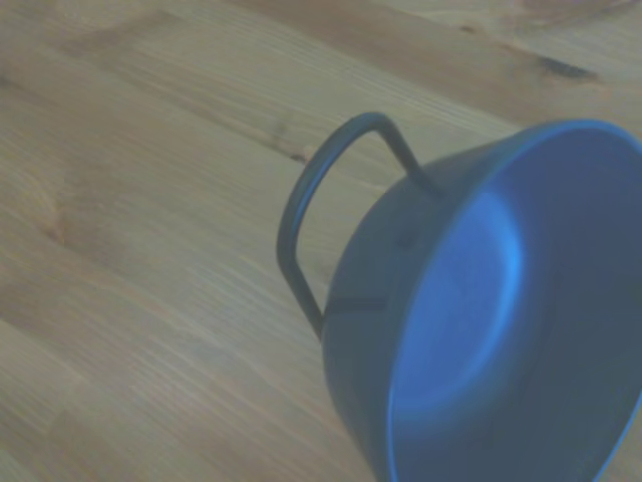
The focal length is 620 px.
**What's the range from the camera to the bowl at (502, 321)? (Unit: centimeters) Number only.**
22.1

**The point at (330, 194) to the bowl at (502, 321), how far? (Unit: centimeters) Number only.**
10.3

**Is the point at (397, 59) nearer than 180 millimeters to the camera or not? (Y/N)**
N.

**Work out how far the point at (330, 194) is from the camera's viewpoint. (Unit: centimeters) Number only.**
28.6

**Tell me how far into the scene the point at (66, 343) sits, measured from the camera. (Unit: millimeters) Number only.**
295

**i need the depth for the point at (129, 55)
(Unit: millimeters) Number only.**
348

